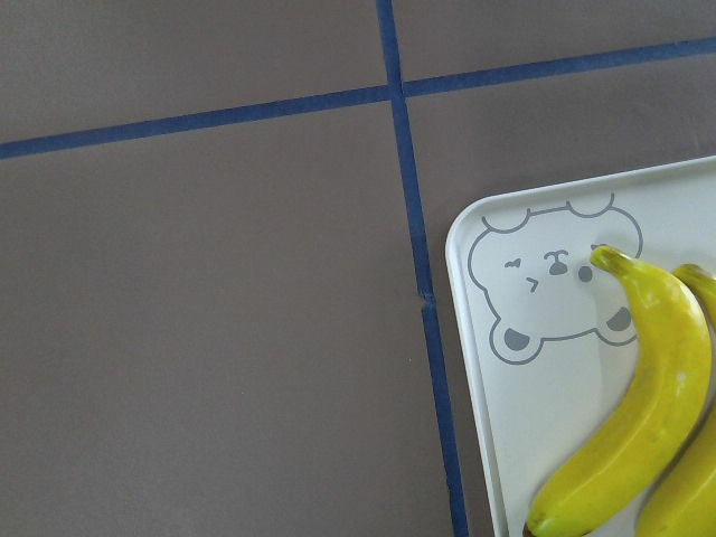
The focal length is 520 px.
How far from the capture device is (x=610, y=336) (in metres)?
0.339

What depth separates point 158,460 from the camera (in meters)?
0.343

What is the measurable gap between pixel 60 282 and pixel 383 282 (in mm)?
209

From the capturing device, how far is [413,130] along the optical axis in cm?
33.3

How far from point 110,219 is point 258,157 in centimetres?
10.4

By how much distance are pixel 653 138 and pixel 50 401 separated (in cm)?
42.9

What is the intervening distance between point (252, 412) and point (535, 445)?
0.610 feet

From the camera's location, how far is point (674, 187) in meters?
0.336

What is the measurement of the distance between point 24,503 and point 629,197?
44.6 cm

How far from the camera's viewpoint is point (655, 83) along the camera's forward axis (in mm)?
334

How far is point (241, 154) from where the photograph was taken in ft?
1.094

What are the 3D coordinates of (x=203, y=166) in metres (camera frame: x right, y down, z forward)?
(-0.100, -0.068, 0.334)

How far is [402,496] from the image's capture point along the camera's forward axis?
0.344 metres

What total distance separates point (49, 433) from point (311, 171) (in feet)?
0.799

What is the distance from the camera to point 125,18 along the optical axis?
32.8 cm

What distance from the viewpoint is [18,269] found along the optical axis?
13.24 inches

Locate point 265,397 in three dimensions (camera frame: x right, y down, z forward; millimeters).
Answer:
(-61, 83, 342)

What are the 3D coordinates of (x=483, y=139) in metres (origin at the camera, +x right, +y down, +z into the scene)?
(0.080, -0.085, 0.334)
